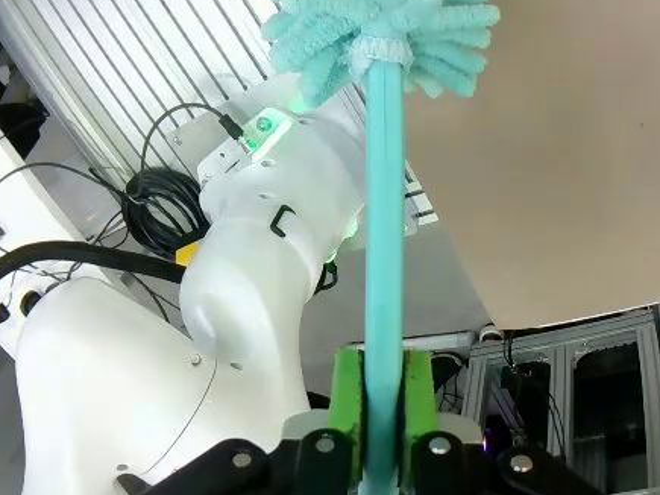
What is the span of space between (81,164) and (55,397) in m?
0.485

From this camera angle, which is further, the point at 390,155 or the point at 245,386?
the point at 245,386

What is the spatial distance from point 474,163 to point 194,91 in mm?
354

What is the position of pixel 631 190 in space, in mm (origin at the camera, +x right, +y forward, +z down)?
(227, 373, -41)

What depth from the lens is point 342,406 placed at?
12.2 centimetres

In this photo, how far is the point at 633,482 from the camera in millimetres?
1011

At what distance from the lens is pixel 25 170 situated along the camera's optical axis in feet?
2.051

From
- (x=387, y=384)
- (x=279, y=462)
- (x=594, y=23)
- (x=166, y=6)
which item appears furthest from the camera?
(x=166, y=6)

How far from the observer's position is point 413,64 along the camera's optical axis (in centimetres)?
13.9

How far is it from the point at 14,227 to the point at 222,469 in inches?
28.98

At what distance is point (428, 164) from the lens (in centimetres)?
42.4

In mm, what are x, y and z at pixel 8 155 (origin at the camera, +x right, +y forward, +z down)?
(-407, 615, -112)

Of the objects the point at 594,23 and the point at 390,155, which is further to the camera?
the point at 594,23

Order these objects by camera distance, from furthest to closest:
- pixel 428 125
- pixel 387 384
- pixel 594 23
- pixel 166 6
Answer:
1. pixel 166 6
2. pixel 428 125
3. pixel 594 23
4. pixel 387 384

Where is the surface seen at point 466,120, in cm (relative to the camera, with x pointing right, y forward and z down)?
(9.9, 38.7, -9.2)

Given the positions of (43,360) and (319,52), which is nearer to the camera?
(319,52)

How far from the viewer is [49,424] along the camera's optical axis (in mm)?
299

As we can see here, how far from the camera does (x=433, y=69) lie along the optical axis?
139mm

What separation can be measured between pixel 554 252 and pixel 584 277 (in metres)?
0.039

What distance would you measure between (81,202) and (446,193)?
0.512 m

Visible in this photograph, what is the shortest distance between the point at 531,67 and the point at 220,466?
1.083ft

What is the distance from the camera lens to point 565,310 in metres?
0.475

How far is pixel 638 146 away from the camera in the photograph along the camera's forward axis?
0.349 m
